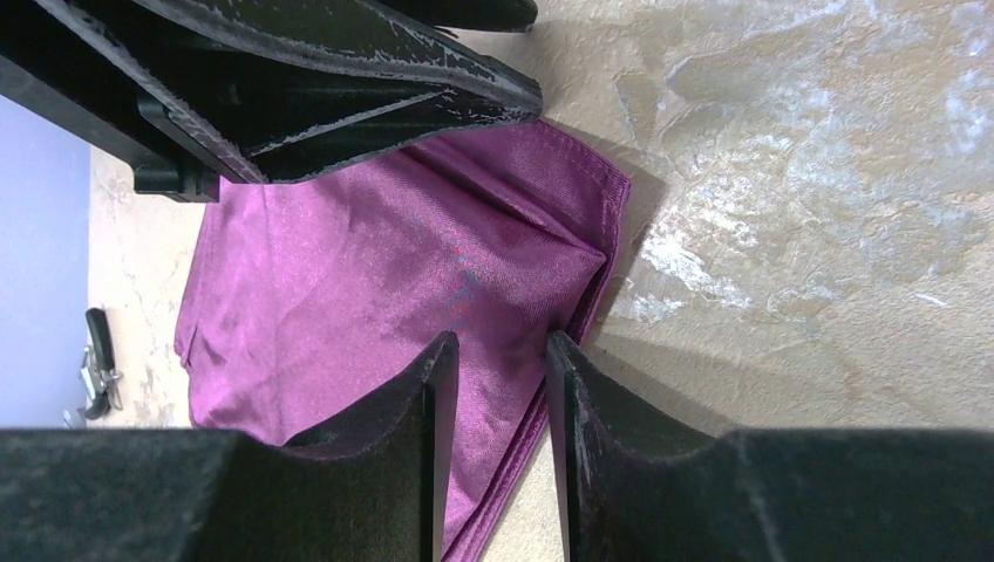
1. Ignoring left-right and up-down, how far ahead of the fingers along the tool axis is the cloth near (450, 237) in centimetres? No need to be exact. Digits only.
4
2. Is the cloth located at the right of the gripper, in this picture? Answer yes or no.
No.
